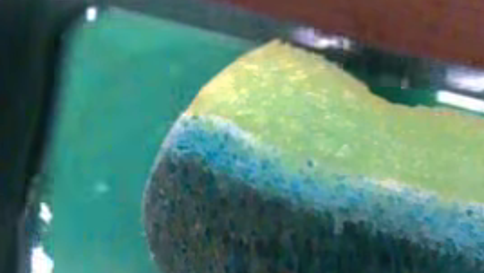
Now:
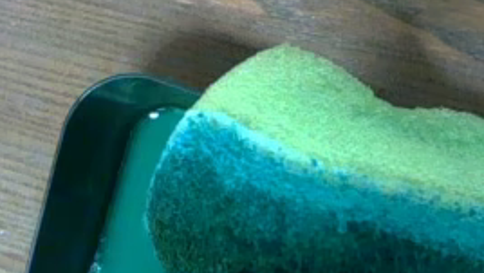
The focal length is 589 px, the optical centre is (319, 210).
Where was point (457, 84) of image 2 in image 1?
out of view
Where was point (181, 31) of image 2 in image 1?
out of view
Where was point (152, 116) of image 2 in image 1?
[86, 18]
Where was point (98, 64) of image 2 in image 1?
out of view
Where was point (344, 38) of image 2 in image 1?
out of view
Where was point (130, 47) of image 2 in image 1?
out of view
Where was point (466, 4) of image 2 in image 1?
out of view
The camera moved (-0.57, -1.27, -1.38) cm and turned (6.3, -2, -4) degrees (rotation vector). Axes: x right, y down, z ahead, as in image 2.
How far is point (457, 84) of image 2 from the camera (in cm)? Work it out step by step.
Match in image 1: out of view, so can't triangulate
Depth by eye ≈ 21.6 cm
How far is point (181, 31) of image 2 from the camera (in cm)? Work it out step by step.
Match in image 1: out of view, so can't triangulate
Depth by eye ≈ 22.5 cm
